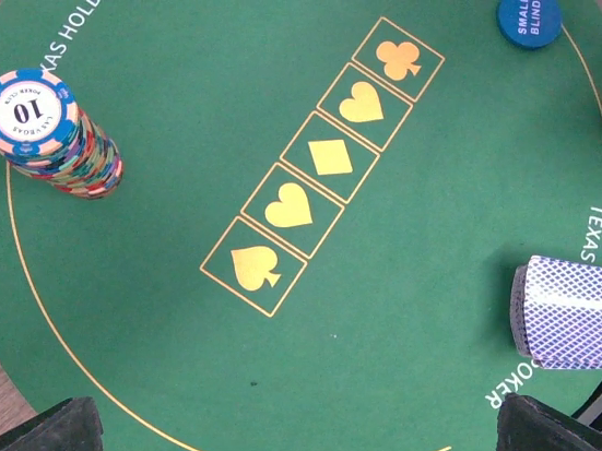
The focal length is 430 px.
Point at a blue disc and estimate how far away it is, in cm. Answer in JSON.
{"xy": [530, 22], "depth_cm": 31.4}
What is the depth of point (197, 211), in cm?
27.9
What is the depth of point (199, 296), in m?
0.272
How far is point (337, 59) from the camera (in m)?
0.301
